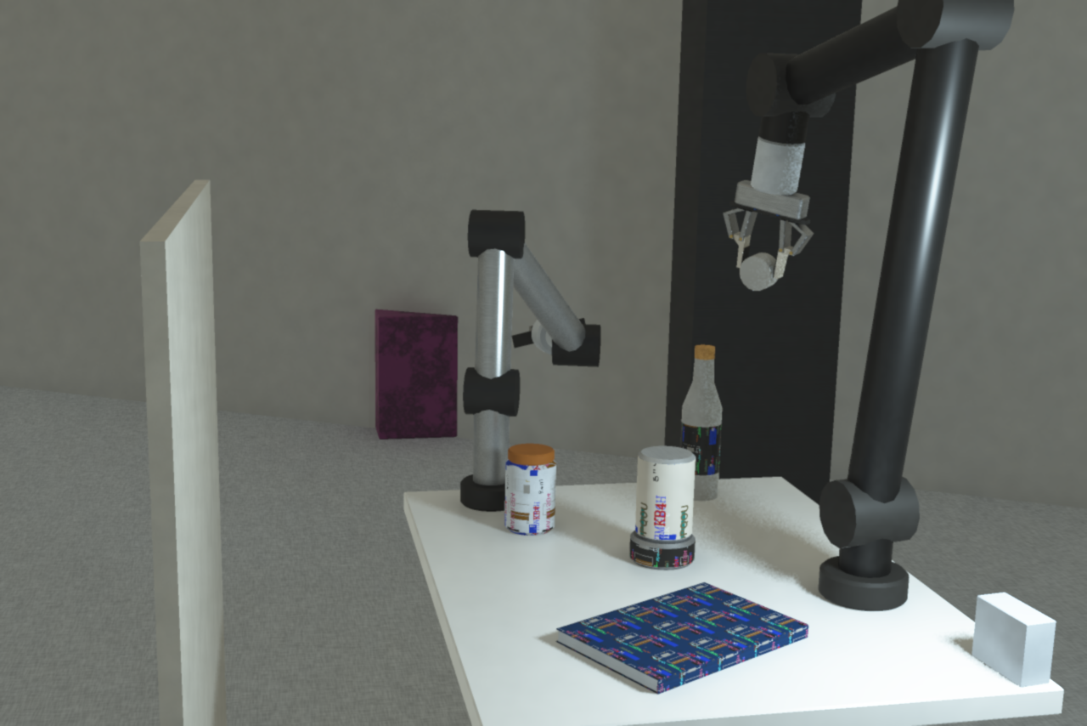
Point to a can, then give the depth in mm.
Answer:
(661, 553), 1645 mm

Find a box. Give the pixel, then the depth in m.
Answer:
(1013, 639), 1.347 m

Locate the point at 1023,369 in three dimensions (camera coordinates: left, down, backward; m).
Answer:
(-1.476, 0.020, -3.961)

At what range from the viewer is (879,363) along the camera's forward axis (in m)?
1.475

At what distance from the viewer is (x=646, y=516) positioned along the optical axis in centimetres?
165.2

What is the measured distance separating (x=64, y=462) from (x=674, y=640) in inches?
130.66

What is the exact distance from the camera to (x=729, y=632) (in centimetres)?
142.6

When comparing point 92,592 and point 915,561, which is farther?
point 915,561

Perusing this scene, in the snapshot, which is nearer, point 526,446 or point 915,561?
point 526,446

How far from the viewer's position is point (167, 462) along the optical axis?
3.595 ft

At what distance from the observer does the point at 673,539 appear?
1.650m

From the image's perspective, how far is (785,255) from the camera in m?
1.743

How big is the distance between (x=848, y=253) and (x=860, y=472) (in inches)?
104.77

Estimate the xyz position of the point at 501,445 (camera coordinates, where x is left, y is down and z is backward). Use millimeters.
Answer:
(61, 119, -1875)

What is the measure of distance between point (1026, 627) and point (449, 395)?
3.396 m

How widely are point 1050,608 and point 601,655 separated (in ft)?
7.135

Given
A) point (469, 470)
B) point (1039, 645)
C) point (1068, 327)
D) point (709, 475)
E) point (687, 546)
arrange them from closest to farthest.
point (1039, 645) → point (687, 546) → point (709, 475) → point (1068, 327) → point (469, 470)

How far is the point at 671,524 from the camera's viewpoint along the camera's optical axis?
1645mm

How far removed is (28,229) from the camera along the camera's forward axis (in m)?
5.118
